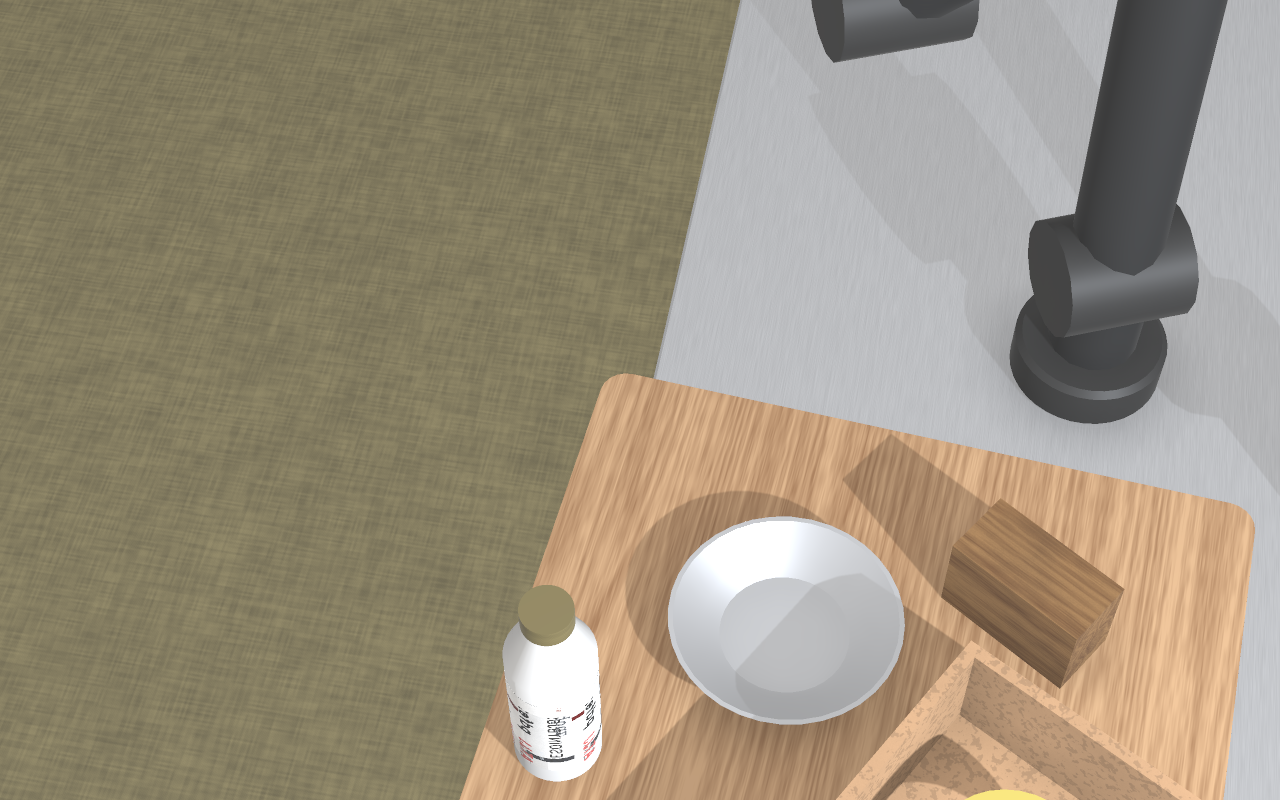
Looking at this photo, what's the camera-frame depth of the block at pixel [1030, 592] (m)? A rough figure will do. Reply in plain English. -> The block at pixel [1030, 592] sits about 1.2 m away.
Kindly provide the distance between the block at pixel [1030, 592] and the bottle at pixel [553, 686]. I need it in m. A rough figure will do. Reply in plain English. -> Around 0.3 m, point to point.
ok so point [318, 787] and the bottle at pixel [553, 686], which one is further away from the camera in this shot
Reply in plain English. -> I think point [318, 787].
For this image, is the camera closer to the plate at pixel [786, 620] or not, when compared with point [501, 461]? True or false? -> True.
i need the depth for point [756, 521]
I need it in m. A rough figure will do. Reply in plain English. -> Looks like 1.3 m.
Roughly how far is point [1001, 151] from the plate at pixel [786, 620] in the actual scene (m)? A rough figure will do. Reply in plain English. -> It's about 0.4 m.
